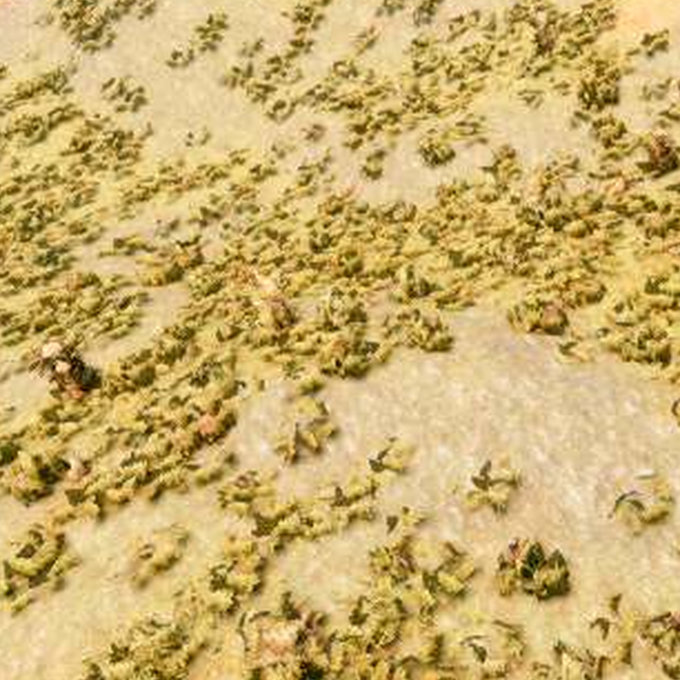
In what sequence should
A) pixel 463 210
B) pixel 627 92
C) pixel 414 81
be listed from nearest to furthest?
1. pixel 463 210
2. pixel 627 92
3. pixel 414 81

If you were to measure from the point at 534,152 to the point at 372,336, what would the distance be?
231 inches

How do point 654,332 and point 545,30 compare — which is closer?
point 654,332

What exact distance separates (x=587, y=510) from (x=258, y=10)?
587 inches

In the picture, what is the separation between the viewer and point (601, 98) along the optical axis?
12730 mm

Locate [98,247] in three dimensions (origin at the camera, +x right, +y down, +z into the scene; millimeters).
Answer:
(-4185, -1547, 14337)

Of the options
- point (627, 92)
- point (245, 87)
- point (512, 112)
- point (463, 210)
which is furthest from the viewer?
point (245, 87)

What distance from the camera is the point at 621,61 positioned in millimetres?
13362

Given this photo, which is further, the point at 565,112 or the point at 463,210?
the point at 565,112

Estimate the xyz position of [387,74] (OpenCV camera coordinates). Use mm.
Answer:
(1175, -5474, 15879)

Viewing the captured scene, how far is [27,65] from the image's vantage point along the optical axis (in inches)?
752

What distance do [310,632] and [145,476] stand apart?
111 inches

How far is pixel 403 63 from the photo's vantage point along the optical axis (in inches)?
629

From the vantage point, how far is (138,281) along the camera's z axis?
13.4 metres

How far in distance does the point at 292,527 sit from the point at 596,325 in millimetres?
4615

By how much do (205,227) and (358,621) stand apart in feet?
32.2

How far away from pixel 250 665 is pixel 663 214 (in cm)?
812

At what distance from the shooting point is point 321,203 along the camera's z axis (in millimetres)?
13765

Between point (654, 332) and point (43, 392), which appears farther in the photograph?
point (43, 392)

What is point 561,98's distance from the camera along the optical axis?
533 inches

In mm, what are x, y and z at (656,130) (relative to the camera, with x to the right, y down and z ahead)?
(5564, -3641, 12153)

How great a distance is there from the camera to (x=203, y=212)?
47.9ft

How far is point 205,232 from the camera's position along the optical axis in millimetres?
14385
